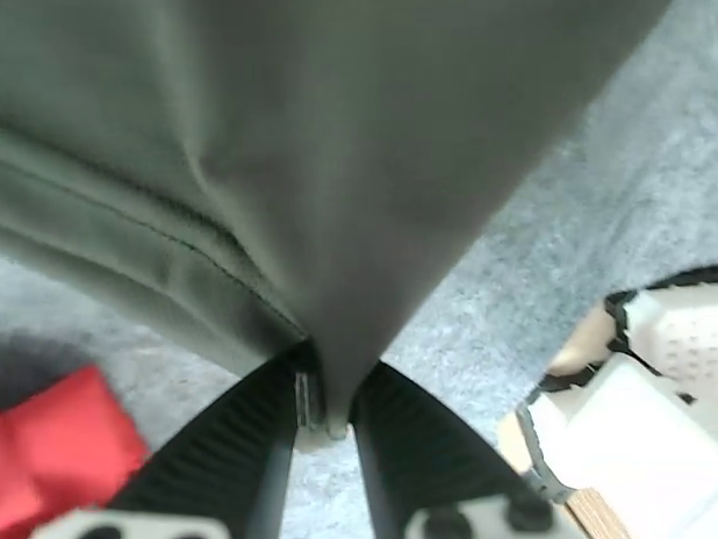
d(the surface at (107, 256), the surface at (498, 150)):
10.0 cm.
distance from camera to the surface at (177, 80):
10.8 cm.
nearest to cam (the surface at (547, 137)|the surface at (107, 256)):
The surface at (107, 256).
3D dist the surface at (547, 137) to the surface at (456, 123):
3.2 cm.
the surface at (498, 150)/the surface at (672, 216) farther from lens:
The surface at (672, 216).
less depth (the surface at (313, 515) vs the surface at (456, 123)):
The surface at (456, 123).
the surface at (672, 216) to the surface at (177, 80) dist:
16.9 cm.
